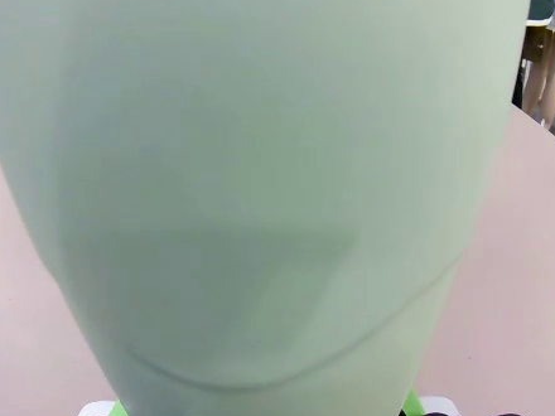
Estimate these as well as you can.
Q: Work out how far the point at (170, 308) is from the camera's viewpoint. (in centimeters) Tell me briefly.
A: Roughly 6.0 cm from the viewpoint.
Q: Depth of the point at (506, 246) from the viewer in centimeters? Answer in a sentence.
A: The camera is 24.8 cm from the point at (506, 246).
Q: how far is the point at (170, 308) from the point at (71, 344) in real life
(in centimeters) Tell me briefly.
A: Somewhere around 16.9 cm.
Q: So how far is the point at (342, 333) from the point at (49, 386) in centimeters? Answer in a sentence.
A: My estimate is 16.8 cm.
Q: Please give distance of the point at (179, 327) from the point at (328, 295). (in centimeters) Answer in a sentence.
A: I'd say 2.1 cm.
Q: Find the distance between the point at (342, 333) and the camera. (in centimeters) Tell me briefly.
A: 6.5 cm.
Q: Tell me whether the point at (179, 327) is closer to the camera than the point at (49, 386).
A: yep
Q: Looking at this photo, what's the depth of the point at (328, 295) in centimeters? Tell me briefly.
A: Roughly 6.1 cm.
